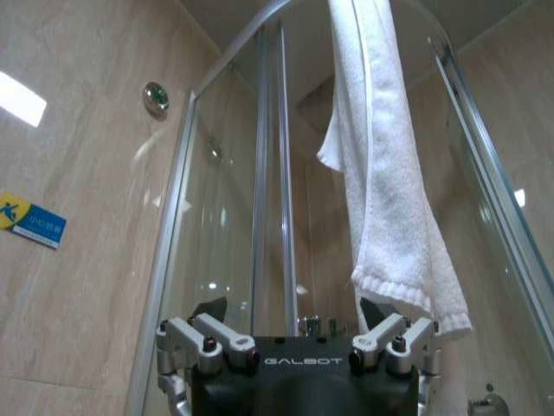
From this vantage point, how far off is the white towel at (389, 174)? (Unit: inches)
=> Estimated at 15.2 in.
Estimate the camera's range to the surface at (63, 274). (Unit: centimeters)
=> The surface at (63, 274) sits about 64.7 cm away.
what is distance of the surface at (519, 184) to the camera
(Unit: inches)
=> 42.5 in, roughly.
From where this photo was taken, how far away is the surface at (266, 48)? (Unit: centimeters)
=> I'd say 89.0 cm.
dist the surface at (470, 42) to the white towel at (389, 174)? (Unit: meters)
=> The distance is about 1.384 m.
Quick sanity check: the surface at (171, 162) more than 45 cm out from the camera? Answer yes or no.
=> Yes.
